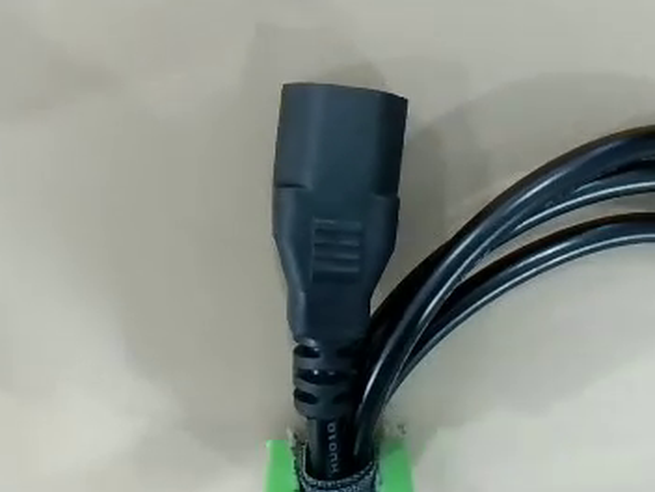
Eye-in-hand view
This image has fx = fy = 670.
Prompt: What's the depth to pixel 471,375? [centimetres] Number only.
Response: 14.9

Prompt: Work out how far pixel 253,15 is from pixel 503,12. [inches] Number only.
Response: 1.9

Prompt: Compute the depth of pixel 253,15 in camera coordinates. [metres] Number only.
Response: 0.121

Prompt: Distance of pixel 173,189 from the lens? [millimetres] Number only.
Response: 132

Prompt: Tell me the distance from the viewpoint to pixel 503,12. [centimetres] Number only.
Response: 12.2

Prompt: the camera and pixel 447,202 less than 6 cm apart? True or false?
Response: False.

